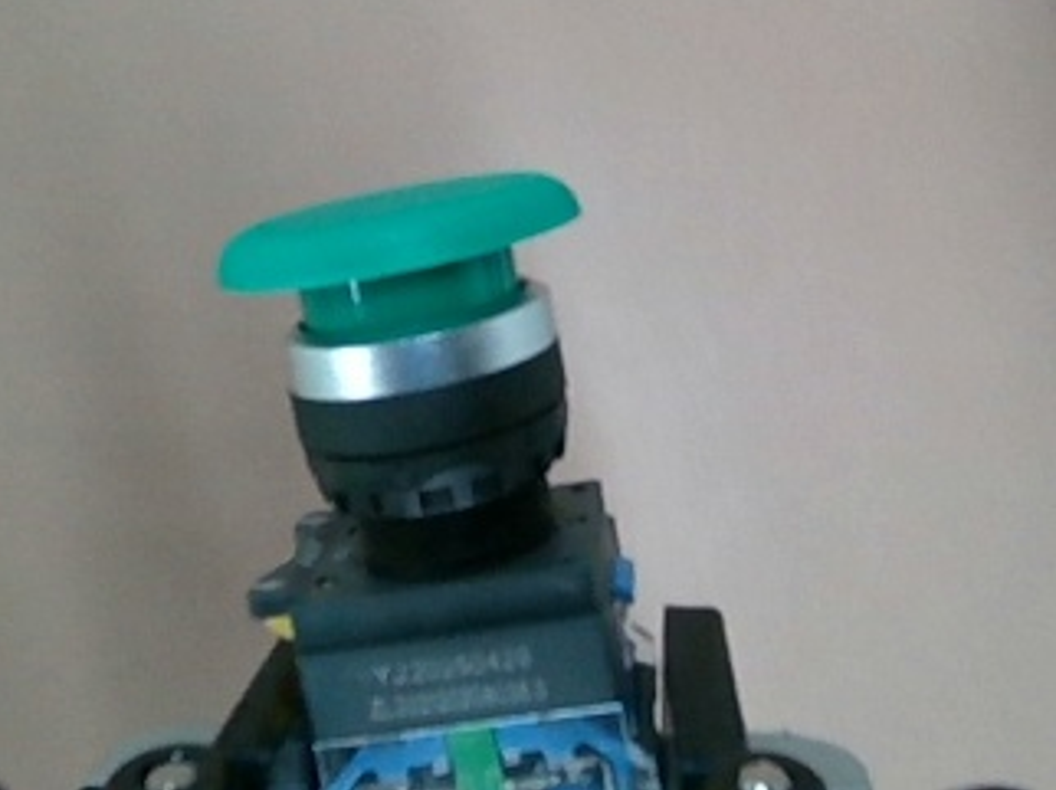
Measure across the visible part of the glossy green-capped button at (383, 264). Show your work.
Physical span ≈ 2.9 cm
Opposite edges: (239, 291), (529, 238)
Apparent span = √((529 - 239)² + (291 - 238)²) = 295 px
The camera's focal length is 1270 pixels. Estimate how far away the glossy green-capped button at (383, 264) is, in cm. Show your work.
Distance = focal length · physical span / apparent span = 1270 · 2.9 / 295 = 12.5 cm
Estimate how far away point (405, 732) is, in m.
0.128
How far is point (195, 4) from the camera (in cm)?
36.7
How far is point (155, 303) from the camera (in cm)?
35.8
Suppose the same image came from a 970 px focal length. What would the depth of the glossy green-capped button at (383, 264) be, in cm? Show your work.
Distance = focal length · physical span / apparent span = 970 · 2.9 / 295 = 9.5 cm
